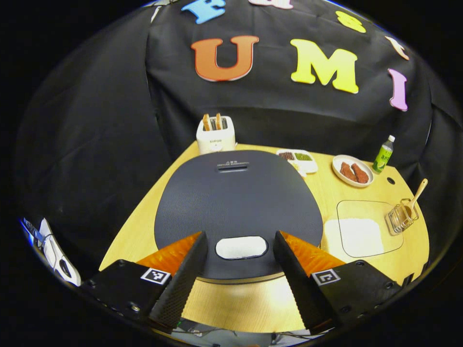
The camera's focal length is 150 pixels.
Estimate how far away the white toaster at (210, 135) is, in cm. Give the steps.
Real span: about 11.1 cm
Edges: (196, 137), (234, 132)
Apparent span = sqrt((234 - 196)^2 + (137 - 132)^2) = 38 px
Depth = focal length * real span / apparent span = 150 * 11.1 / 38 = 43.8 cm
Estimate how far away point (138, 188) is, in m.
0.696
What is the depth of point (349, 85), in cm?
46.5
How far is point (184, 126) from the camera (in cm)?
73.0
